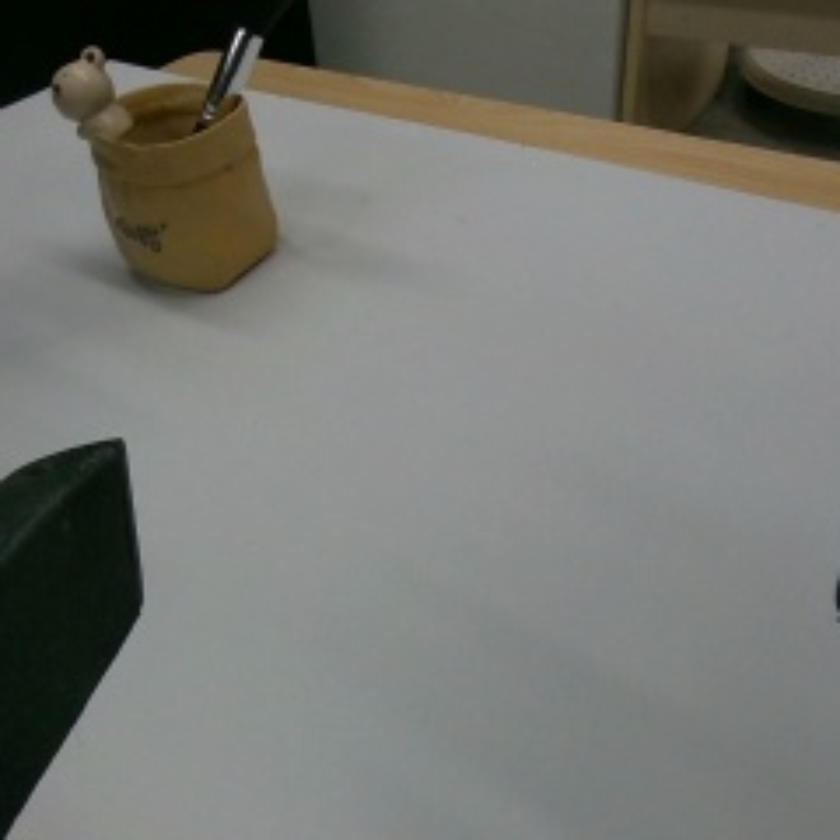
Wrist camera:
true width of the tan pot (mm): 76
